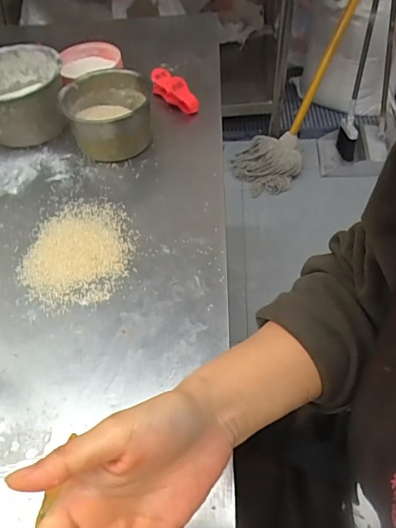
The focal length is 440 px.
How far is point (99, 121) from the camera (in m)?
0.626
